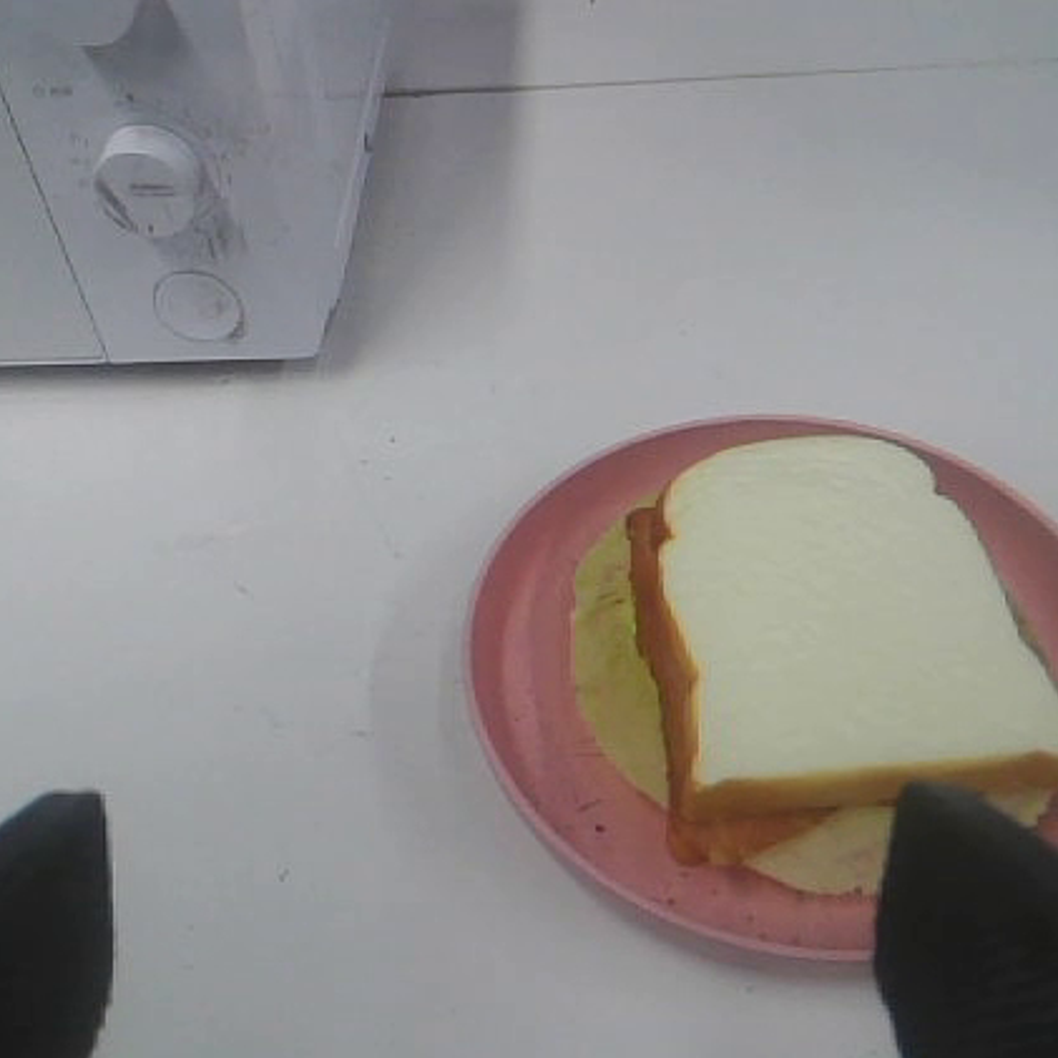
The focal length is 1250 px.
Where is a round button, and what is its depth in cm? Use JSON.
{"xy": [197, 305], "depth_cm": 51.0}
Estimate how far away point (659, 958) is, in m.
0.366
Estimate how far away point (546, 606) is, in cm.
44.0
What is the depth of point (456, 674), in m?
0.438
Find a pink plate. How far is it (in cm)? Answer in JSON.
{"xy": [586, 812], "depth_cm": 39.4}
